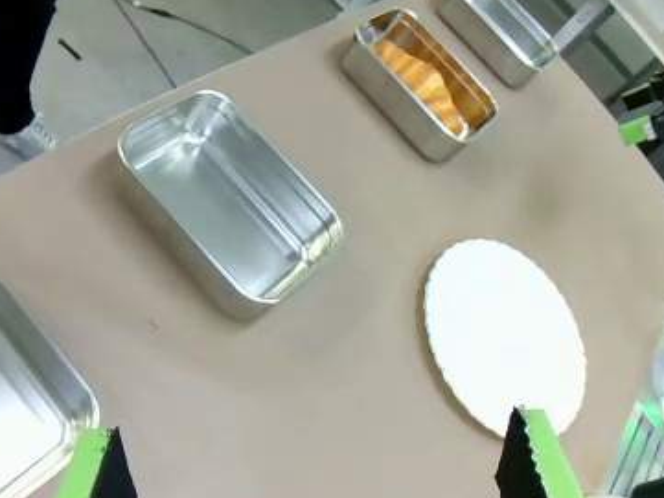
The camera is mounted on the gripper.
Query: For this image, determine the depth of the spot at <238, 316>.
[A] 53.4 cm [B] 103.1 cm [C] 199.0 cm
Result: [A] 53.4 cm
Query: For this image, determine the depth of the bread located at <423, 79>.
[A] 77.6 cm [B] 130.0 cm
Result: [A] 77.6 cm
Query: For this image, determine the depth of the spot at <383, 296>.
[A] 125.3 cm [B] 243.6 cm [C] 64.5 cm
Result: [C] 64.5 cm
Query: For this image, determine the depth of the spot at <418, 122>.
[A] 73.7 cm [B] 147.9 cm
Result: [A] 73.7 cm
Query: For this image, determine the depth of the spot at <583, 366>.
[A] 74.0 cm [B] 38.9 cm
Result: [A] 74.0 cm
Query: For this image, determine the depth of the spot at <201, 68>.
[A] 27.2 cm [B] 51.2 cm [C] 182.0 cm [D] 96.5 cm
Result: [C] 182.0 cm
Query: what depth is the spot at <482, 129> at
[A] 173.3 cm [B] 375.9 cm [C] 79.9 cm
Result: [C] 79.9 cm
